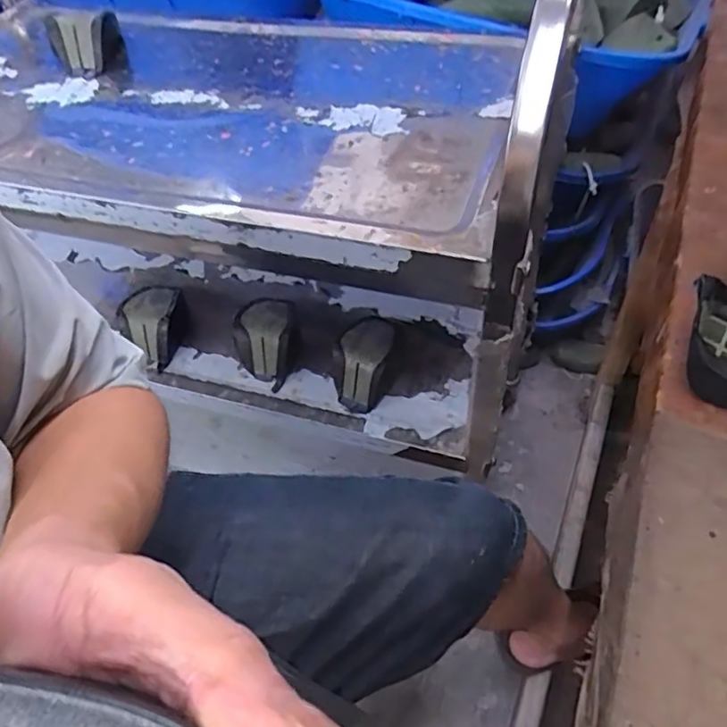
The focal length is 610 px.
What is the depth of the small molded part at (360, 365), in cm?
75.3
